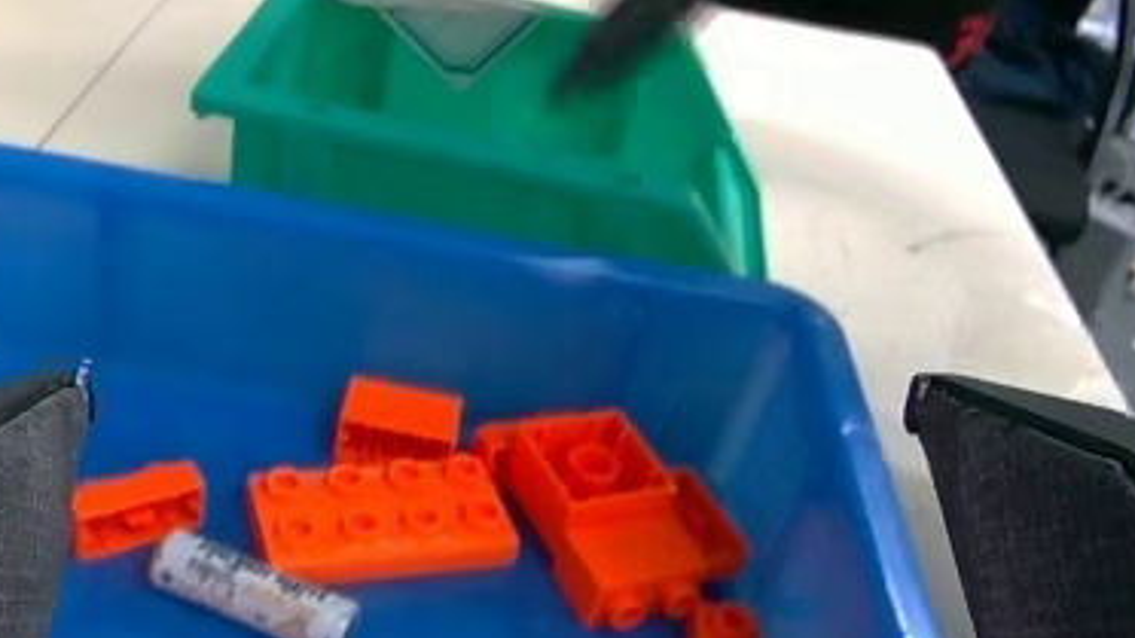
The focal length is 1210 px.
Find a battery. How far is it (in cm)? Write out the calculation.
Location: (251, 596)
Endpoints: (150, 553), (348, 634)
Size in pixels = √((348 − 150)² + (634 − 553)²) = 214 px
True size ≈ 4.8 cm
Depth = focal length × true size ÷ size in pixels = 1210 × 4.8 ÷ 214 = 27.1 cm
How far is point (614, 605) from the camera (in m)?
0.277
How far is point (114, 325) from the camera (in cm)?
32.7
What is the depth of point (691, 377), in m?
0.313
